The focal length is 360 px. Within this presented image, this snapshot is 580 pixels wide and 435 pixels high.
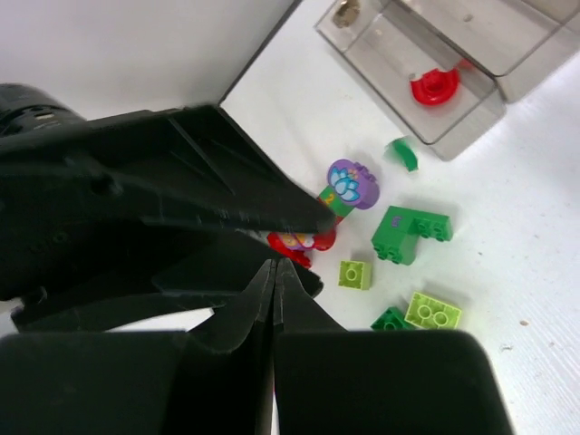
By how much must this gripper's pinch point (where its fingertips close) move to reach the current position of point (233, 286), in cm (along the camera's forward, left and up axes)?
(0.4, 2.0, -0.9)

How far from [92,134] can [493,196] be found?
1.134ft

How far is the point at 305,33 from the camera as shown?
53.7cm

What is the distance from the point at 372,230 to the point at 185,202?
32.4cm

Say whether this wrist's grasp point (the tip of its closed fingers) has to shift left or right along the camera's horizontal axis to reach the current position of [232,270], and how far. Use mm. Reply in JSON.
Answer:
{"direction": "left", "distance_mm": 21}

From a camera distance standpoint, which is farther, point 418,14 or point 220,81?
point 220,81

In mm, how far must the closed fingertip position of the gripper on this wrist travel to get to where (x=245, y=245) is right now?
33

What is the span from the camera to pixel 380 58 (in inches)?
17.62

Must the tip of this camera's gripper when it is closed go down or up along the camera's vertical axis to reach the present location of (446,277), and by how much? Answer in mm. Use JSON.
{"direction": "down", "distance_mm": 39}

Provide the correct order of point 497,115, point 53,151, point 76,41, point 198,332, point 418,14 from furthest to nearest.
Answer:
point 76,41
point 418,14
point 497,115
point 53,151
point 198,332

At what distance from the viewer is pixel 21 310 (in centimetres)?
13.7

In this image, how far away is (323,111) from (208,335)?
0.459m

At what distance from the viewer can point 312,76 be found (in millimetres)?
516

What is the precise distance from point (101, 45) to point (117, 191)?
1.868ft

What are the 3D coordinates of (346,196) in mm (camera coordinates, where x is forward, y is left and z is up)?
(413, -63, 28)

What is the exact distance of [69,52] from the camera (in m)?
0.547

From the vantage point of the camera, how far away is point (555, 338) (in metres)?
0.299

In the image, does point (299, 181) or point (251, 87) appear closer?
point (299, 181)

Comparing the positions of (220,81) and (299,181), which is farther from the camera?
(220,81)

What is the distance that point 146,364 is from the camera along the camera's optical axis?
0.033 meters

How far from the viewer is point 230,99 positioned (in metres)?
0.631

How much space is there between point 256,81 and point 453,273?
1.418 feet

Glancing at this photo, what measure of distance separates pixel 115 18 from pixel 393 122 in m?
0.451

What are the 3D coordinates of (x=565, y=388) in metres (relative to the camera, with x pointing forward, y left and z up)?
(0.290, -0.224, -0.138)

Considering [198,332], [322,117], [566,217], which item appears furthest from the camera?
[322,117]

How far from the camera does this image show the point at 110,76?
60.4 centimetres

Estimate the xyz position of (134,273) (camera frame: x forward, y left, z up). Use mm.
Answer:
(156, 69, -23)
